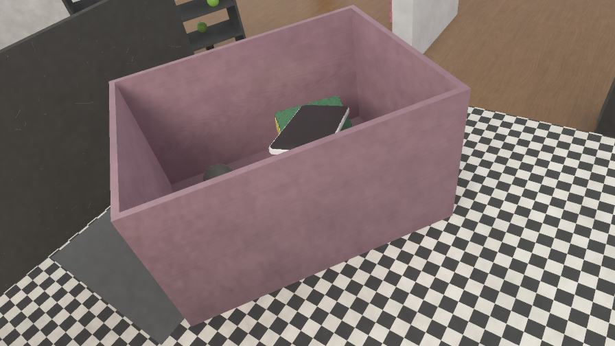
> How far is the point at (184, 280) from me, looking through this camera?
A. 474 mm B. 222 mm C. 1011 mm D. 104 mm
A
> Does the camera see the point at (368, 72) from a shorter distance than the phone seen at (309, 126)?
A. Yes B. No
B
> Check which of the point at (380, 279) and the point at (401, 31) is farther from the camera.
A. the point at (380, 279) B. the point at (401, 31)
B
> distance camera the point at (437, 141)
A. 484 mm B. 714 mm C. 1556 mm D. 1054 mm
A
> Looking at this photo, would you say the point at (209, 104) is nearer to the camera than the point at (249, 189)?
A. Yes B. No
B
